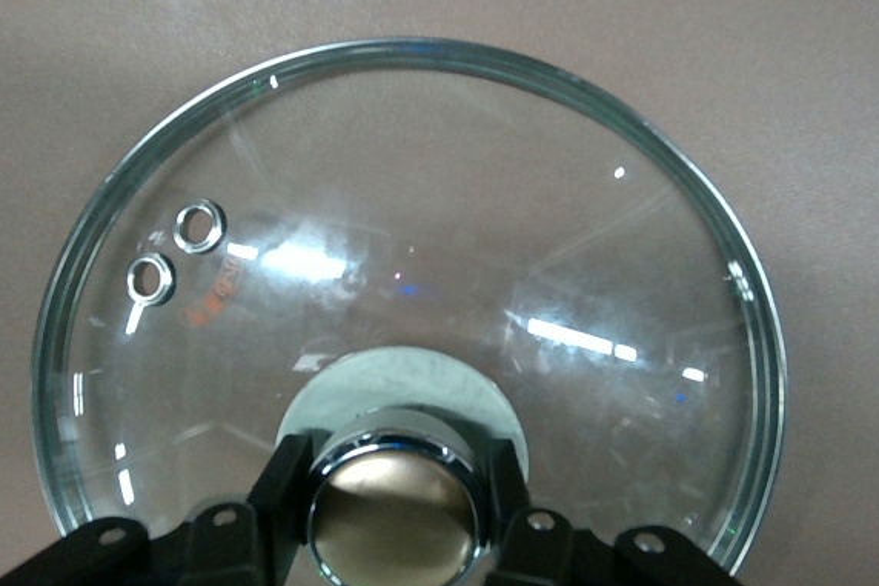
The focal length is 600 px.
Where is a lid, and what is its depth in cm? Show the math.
Location: (449, 197)
Edges: (54, 274), (775, 316)
Size in the image = √((775 − 54)² + (316 − 274)²) = 722 px
Physical size ≈ 23.1 cm
Distance = focal length × physical size ÷ size in the image = 600 × 23.1 ÷ 722 = 19.2 cm
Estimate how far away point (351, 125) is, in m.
0.182
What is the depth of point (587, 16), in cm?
18.1
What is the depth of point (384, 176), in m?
0.182
